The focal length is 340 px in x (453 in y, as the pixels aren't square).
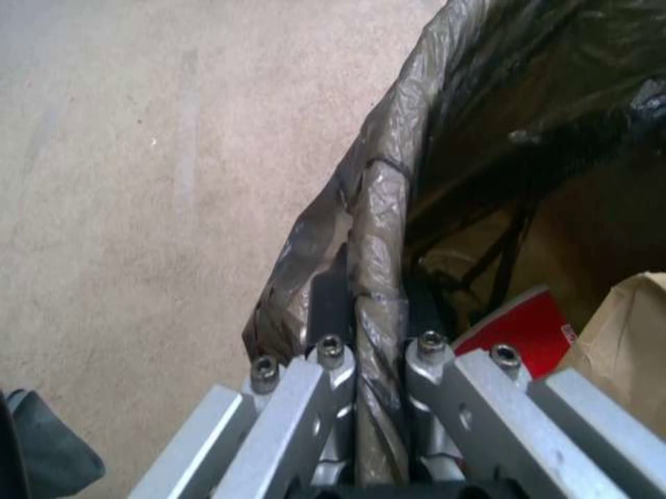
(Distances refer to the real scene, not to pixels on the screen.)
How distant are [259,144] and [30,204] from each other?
487 mm

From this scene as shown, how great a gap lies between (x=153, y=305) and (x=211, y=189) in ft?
0.69

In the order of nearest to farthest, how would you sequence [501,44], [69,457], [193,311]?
[501,44], [69,457], [193,311]

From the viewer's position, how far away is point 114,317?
0.57m

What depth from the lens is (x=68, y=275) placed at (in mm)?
616

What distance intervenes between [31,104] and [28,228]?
0.38 m

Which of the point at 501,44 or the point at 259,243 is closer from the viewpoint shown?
the point at 501,44

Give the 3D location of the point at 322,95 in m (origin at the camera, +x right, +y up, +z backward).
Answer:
(-0.021, 0.279, -0.809)

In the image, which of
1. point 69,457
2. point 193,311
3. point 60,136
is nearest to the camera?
point 69,457

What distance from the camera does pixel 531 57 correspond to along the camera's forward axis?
18.8 cm

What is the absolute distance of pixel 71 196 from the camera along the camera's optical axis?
2.337ft

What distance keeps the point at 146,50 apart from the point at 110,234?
52.8cm

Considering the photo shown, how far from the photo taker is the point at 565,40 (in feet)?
0.61

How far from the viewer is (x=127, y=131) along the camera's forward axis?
31.48 inches

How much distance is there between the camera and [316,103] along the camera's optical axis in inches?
31.40

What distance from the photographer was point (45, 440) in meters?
0.30

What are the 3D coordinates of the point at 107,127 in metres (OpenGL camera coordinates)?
(-0.542, 0.224, -0.814)

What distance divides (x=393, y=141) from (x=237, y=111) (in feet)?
2.45

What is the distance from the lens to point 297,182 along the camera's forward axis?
0.69 metres

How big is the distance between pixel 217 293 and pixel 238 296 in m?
0.04

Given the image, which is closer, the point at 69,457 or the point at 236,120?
the point at 69,457

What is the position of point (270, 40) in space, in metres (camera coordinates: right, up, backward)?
(-0.172, 0.440, -0.943)
